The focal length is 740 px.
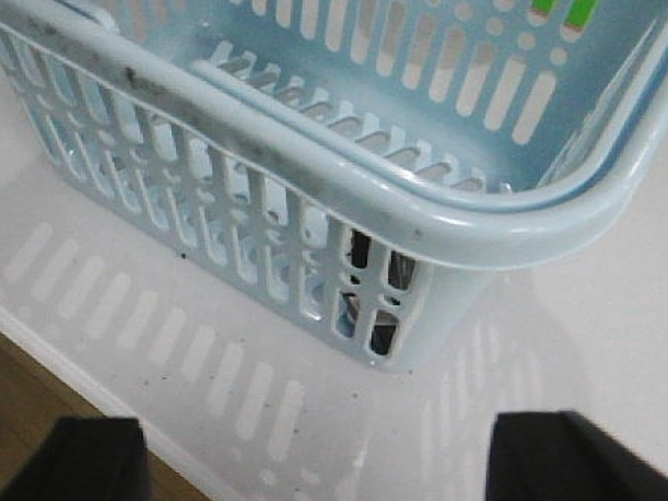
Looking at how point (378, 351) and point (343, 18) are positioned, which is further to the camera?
point (343, 18)

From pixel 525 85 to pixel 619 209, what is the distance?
0.200 meters

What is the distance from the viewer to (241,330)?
1.301ft

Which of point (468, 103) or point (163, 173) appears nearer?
point (163, 173)

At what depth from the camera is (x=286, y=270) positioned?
1.222 ft

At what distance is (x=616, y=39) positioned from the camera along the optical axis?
363 millimetres

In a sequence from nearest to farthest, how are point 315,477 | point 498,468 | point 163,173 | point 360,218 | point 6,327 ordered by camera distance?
point 498,468 → point 360,218 → point 163,173 → point 315,477 → point 6,327

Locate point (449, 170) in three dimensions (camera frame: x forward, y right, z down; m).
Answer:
(0.462, 0.071, -0.049)

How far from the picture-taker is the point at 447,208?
0.715ft

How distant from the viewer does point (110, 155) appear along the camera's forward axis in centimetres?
35.8

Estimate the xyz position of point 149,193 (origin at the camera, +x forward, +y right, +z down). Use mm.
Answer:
(380, -95, -29)

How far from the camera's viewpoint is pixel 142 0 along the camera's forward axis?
451 millimetres

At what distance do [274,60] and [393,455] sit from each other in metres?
0.271

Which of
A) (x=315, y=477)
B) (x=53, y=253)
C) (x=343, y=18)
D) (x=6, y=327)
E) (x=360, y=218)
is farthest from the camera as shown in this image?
(x=343, y=18)

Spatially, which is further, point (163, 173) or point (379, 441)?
point (379, 441)

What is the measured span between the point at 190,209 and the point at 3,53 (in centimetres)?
11.0

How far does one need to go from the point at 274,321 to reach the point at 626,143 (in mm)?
216

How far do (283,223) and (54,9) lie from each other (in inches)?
4.82

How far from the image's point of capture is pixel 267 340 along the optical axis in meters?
0.395

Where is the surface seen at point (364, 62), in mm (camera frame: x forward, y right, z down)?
(470, 19, -118)

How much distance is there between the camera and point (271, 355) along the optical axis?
0.390m

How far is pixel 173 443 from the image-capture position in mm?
360

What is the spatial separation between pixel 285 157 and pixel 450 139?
0.844ft
